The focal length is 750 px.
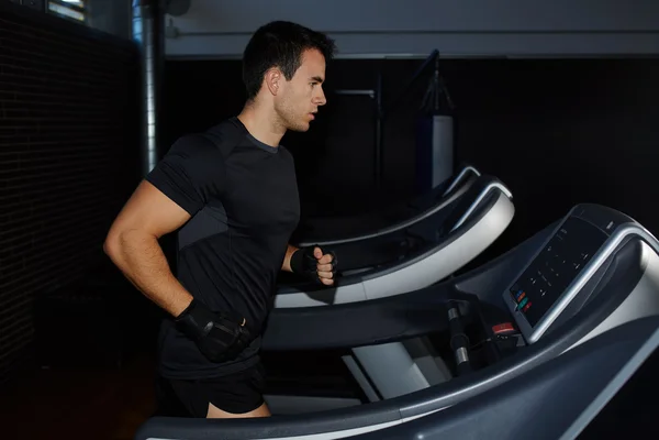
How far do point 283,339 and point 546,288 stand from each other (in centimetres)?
62

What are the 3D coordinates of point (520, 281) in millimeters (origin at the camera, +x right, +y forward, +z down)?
(408, 1607, 130)

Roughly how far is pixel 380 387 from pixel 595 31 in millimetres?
3825

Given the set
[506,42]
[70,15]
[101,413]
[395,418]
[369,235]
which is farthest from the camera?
[506,42]

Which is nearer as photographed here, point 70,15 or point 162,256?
point 162,256

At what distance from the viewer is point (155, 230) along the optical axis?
1.42 m

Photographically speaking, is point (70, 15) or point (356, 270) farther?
point (70, 15)

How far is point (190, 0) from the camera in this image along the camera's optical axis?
16.5ft

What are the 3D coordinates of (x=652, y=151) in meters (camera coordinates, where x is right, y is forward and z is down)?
(2.23, 5.18, -0.47)

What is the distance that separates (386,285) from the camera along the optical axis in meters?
2.30

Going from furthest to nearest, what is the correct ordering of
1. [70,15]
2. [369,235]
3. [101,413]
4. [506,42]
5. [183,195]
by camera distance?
[506,42], [70,15], [369,235], [101,413], [183,195]

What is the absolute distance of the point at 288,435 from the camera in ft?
3.61

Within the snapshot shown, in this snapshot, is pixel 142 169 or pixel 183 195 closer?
pixel 183 195

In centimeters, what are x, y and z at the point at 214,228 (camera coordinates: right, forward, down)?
(-23, 152, 2)

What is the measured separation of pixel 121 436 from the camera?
262 cm

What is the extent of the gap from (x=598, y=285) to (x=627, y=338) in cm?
28

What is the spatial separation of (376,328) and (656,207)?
13.5 feet

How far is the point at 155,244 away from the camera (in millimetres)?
1420

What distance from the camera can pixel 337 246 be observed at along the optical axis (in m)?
3.32

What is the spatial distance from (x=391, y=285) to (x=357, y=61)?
3.02 meters

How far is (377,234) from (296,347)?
178 centimetres

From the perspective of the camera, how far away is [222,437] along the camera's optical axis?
3.61 ft

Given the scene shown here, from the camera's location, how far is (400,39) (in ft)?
16.5
